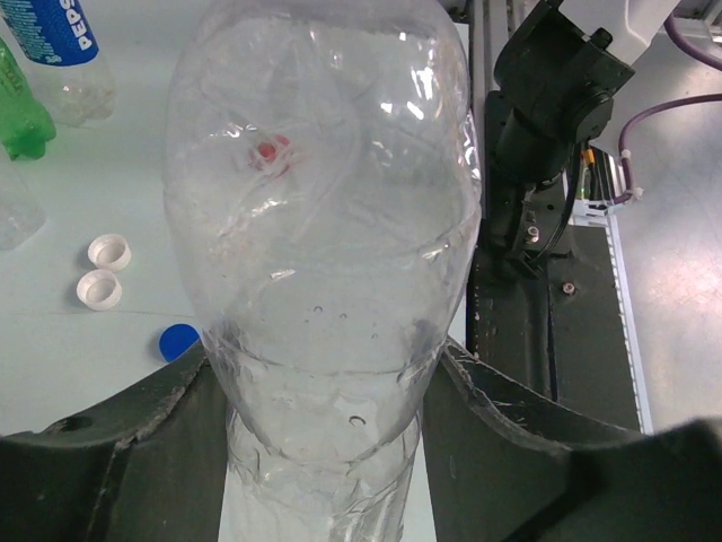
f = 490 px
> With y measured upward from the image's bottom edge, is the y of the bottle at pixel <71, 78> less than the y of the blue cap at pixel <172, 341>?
No.
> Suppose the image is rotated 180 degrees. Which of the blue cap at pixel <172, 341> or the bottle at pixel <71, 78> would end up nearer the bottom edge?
The bottle.
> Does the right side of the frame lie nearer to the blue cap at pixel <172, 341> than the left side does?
No.
